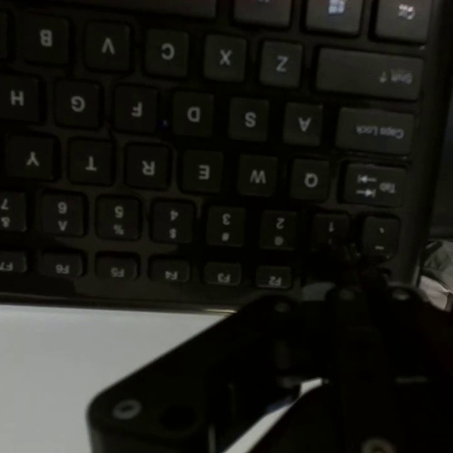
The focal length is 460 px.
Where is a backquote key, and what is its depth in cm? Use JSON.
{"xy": [379, 236], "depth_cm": 17.1}
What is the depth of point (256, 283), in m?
0.171
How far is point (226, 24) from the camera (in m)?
0.150
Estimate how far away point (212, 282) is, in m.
0.169
